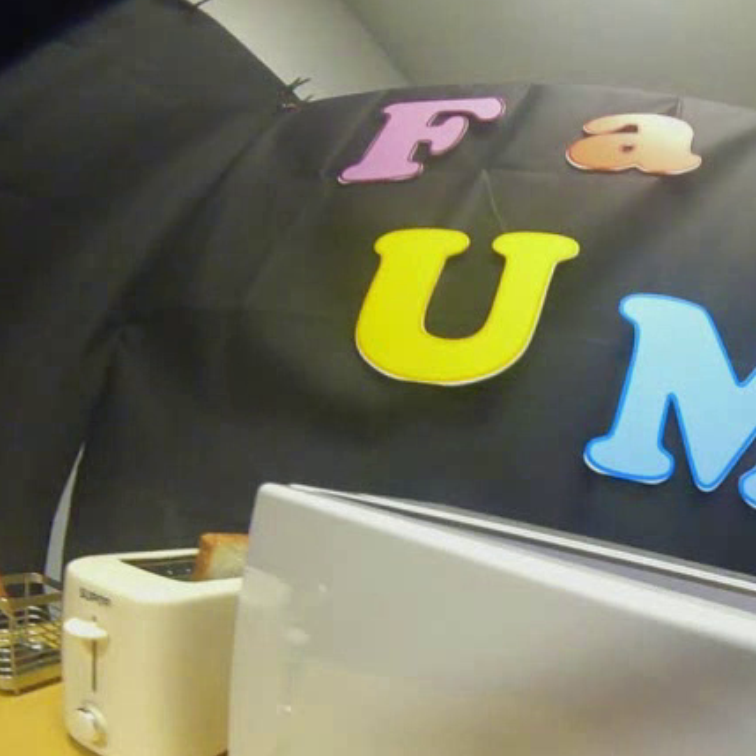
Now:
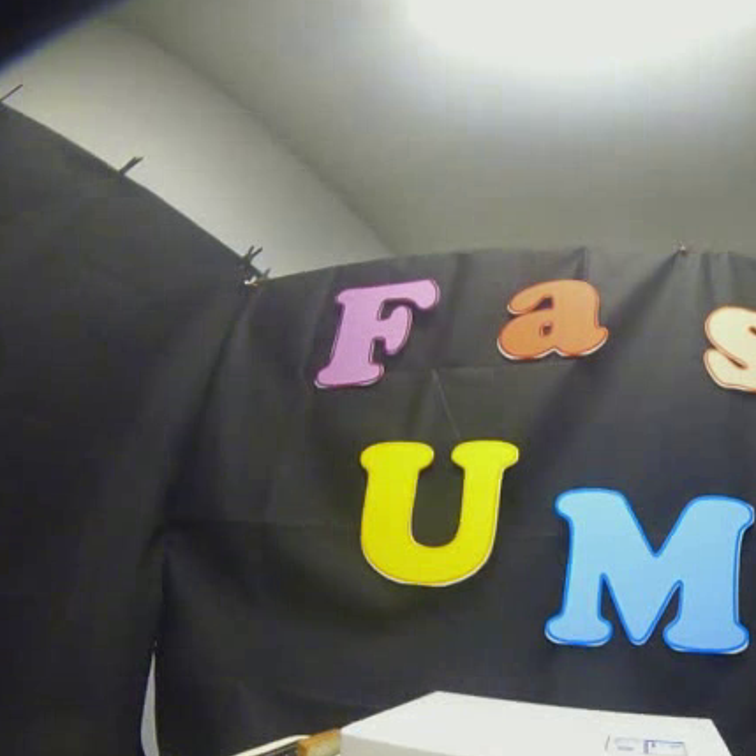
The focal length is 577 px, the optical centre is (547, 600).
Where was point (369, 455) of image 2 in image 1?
[387, 241]
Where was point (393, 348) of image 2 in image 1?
[440, 149]
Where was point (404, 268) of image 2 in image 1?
[467, 90]
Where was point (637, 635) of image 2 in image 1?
[705, 478]
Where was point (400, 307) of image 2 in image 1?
[456, 117]
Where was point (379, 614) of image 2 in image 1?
[364, 415]
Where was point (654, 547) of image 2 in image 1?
[740, 375]
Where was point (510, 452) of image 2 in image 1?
[568, 246]
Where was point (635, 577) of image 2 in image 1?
[712, 405]
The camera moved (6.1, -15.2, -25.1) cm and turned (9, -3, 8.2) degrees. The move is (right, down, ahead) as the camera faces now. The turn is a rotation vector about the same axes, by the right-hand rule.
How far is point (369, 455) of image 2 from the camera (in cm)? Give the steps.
In image 1: (387, 241)
Lens distortion: too large to triangulate
Depth by eye ≈ 107.1 cm
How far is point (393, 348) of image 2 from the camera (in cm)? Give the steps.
In image 1: (440, 149)
Lens distortion: too large to triangulate
Depth by eye ≈ 110.7 cm
